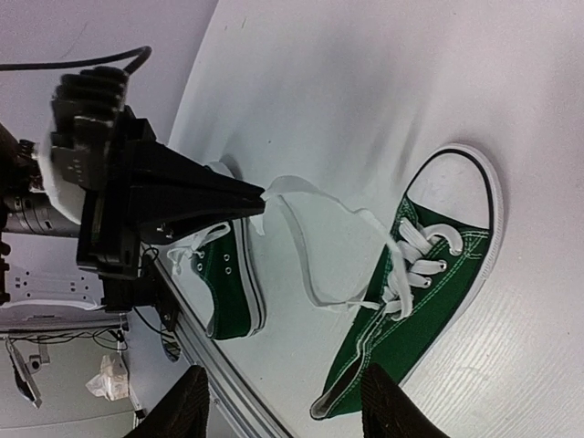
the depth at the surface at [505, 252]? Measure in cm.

20.8 cm

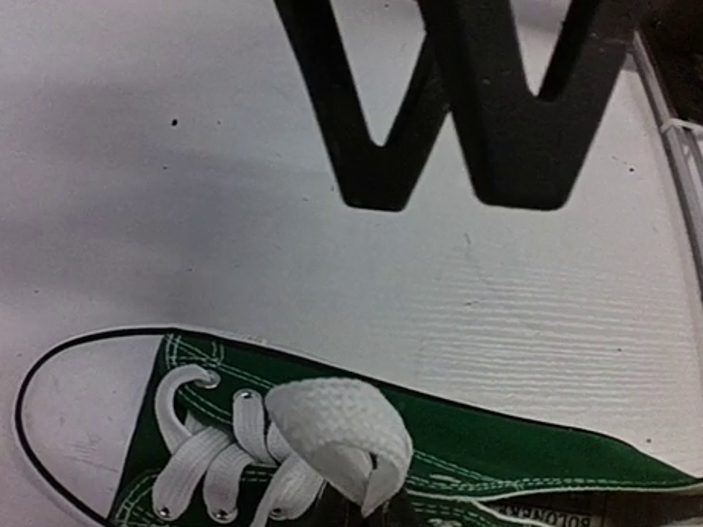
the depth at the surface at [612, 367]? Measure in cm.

23.1 cm

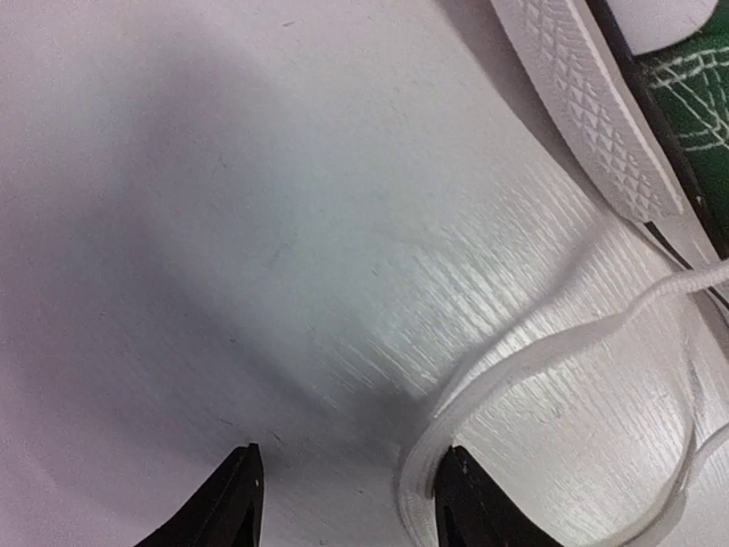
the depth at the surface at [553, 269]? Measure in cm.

8.9 cm

